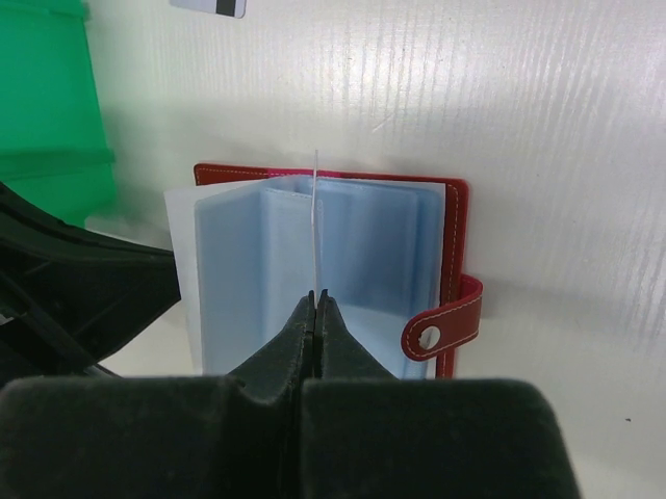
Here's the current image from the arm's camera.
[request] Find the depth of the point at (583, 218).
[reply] Looks like 151 mm.
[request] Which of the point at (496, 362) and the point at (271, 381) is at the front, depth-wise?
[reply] It's the point at (271, 381).
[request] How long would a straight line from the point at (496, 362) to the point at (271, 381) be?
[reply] That's roughly 139 mm.
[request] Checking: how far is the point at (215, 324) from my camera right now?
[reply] I'd estimate 205 mm.
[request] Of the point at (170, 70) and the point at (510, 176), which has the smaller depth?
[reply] Should be the point at (510, 176).
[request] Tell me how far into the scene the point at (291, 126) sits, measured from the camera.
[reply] It's 203 mm away.
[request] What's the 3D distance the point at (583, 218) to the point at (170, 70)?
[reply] That's roughly 225 mm.
